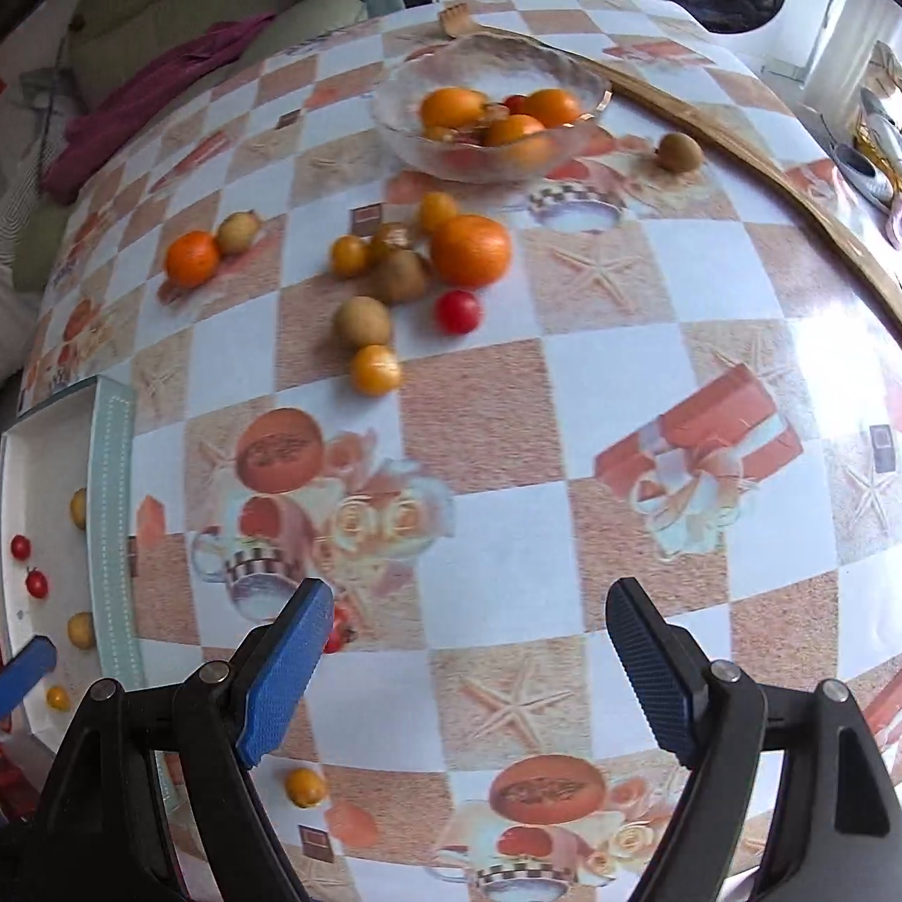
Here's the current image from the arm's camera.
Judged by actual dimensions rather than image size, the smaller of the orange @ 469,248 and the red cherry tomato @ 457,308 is the red cherry tomato.
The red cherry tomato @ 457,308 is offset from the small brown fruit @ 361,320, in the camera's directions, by 41mm right, 4mm up and 0mm forward.
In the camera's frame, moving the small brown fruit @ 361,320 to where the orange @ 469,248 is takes 46mm right, 28mm up and 10mm back.
